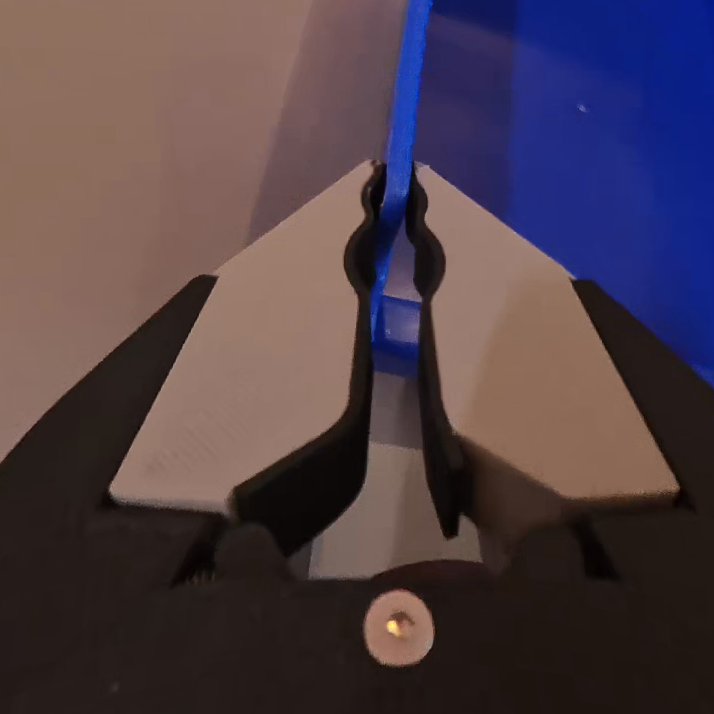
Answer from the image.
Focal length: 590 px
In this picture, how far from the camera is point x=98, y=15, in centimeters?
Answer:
21.7 cm.
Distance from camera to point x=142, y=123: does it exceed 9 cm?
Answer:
Yes.
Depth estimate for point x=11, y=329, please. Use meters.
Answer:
0.191 m.
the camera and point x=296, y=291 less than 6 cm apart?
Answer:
No.
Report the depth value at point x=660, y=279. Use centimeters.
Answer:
24.0 cm.
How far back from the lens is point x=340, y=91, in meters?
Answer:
0.233 m.
